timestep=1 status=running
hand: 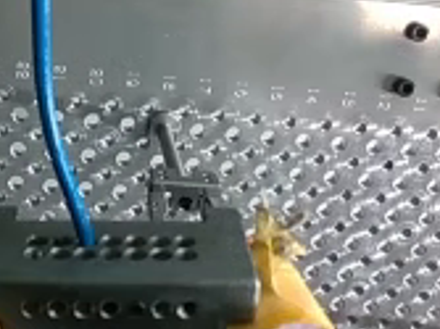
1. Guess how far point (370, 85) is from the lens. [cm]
47.7 centimetres.
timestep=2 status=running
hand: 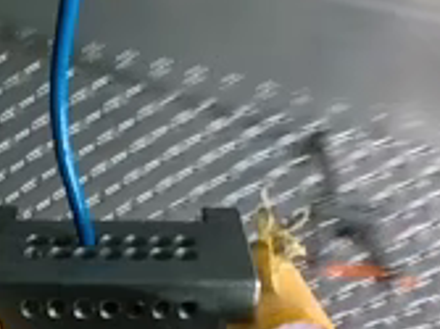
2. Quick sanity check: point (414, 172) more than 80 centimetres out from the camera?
No.
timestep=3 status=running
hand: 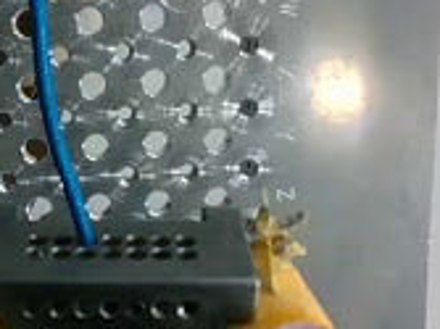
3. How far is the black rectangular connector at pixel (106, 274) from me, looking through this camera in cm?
11.4 centimetres.
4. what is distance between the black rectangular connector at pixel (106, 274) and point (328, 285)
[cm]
19.0 centimetres.
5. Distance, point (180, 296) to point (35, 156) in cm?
16.7 centimetres.
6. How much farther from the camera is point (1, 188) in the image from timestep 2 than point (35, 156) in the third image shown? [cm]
22.8 centimetres.
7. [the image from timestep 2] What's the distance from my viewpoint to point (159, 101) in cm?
47.7 centimetres.
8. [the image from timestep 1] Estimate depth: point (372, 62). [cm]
47.3 centimetres.
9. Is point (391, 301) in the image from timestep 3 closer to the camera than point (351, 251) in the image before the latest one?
Yes.
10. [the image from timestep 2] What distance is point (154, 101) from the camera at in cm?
47.7 centimetres.
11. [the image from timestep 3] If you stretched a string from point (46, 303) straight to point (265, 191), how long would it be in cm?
17.5 centimetres.
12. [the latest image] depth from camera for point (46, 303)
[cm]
11.4 centimetres.
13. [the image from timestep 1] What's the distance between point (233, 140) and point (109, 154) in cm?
7.4 centimetres.
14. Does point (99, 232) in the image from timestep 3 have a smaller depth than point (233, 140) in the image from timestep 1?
Yes.
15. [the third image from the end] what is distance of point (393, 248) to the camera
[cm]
51.2 centimetres.
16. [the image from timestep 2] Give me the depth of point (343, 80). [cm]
46.9 centimetres.
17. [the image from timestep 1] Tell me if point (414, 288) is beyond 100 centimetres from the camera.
No.
